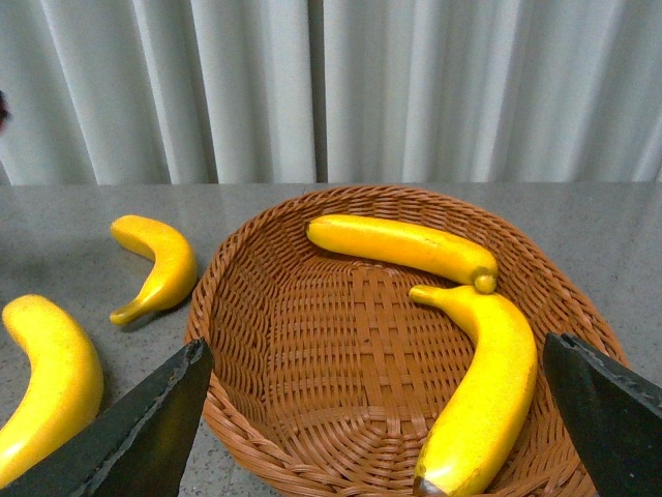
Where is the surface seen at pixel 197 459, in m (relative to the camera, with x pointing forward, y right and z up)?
(0.244, -0.080, -0.123)

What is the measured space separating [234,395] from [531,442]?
165mm

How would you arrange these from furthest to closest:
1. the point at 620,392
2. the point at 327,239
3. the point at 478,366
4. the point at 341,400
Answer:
the point at 327,239, the point at 341,400, the point at 478,366, the point at 620,392

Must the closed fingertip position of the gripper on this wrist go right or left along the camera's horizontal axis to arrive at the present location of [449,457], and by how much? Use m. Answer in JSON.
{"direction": "right", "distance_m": 0.046}

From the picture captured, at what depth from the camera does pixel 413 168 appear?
2.127 feet

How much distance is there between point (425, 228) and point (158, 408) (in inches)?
13.19

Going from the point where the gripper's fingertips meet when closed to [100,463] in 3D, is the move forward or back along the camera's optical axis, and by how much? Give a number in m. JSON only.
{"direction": "back", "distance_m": 0.039}

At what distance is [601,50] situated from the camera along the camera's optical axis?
1.770ft

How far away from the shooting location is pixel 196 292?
0.283 meters

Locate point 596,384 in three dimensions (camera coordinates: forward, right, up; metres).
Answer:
(0.083, 0.054, -0.027)

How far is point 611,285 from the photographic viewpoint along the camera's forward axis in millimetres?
393

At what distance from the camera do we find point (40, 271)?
0.425 metres

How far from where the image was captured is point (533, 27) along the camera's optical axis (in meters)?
0.553

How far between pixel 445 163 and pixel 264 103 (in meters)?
0.299

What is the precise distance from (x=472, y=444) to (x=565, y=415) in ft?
0.374

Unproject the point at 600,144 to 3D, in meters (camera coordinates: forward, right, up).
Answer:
(0.631, 0.416, 0.169)

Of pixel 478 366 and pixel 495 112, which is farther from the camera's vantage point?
pixel 495 112

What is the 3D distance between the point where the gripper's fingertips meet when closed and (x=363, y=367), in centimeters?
20.0

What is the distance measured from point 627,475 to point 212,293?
0.798 feet

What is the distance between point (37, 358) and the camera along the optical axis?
262 millimetres

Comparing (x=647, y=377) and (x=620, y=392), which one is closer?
(x=620, y=392)

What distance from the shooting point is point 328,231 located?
0.395 metres

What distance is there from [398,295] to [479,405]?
0.156 meters

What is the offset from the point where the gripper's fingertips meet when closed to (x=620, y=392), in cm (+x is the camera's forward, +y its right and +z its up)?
(-2.3, 4.7, -0.4)

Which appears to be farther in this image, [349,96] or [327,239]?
[349,96]

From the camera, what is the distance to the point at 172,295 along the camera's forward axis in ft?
1.169

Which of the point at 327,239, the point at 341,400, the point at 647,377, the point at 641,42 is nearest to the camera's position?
the point at 341,400
